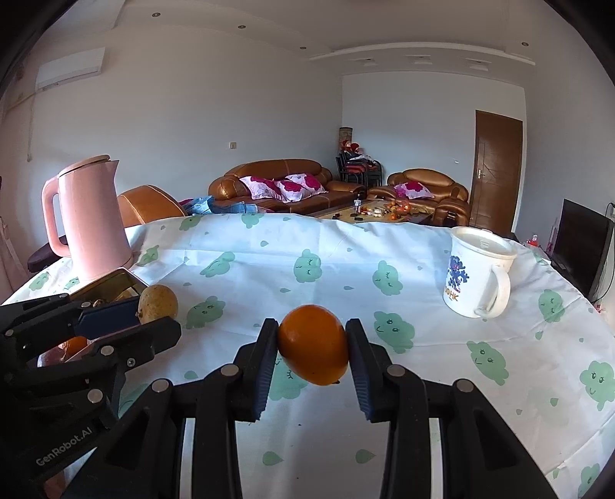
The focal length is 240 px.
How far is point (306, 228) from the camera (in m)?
0.39
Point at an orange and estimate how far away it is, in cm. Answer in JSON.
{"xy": [312, 345], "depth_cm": 10.0}
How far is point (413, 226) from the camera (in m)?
0.38
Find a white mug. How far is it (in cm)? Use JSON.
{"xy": [477, 286], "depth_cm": 22.9}
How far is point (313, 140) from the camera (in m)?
3.68
